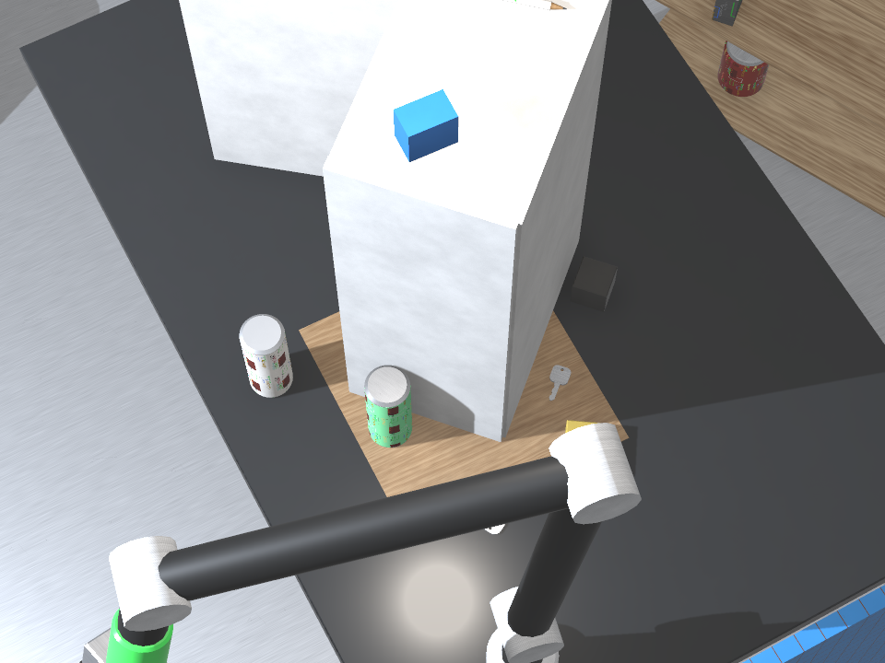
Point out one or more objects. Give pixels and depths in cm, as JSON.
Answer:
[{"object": "block", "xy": [426, 125], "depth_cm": 175.4}]

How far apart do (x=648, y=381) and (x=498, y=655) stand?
40.1 cm

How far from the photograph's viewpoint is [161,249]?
2366mm

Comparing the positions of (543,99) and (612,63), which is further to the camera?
(612,63)

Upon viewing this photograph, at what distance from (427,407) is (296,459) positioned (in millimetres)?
170

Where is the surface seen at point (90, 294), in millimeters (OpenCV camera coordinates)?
(-632, -67, 3355)

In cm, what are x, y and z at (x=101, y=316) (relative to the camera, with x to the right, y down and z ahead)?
(-60.9, -2.7, 333.7)

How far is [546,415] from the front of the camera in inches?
89.29

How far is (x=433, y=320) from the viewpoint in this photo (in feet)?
6.592

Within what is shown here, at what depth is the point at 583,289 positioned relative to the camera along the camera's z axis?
2.292m

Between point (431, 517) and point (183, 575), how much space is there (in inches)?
9.27

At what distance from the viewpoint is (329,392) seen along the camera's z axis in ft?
7.486

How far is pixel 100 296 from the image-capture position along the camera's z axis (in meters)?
3.354

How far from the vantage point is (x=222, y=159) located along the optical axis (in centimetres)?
241.4

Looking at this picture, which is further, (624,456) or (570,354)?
(570,354)

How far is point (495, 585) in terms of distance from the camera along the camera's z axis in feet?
7.145

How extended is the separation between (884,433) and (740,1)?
4.050 ft

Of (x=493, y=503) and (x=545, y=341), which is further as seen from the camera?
(x=545, y=341)
